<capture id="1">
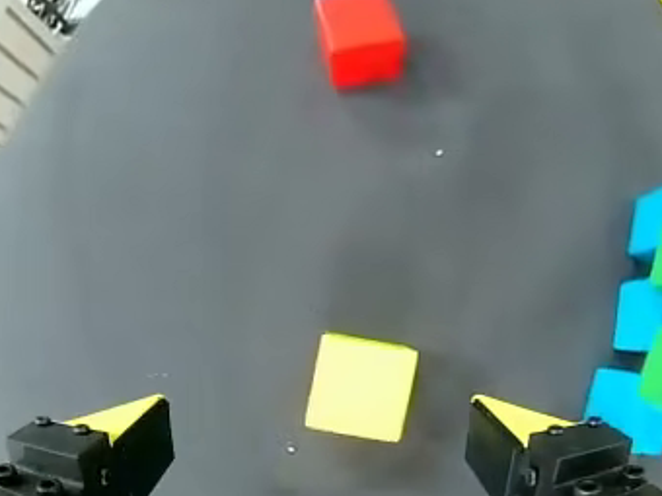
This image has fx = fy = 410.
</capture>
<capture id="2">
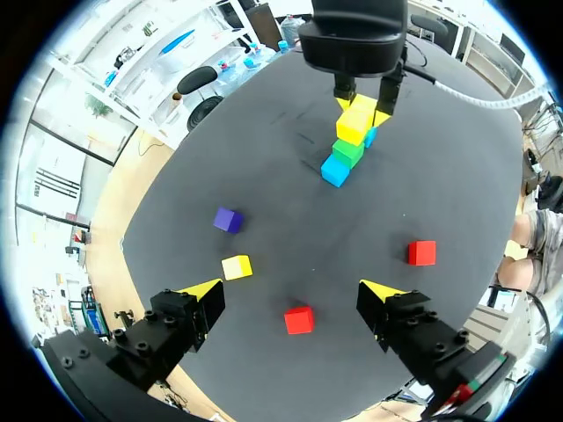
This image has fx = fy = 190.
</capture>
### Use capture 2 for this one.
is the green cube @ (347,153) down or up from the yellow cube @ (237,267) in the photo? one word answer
up

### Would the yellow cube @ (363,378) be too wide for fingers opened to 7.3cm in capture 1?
no

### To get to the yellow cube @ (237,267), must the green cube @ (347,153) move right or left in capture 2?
left

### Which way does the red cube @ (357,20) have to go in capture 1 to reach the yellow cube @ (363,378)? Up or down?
down

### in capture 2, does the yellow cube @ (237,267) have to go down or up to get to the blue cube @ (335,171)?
up

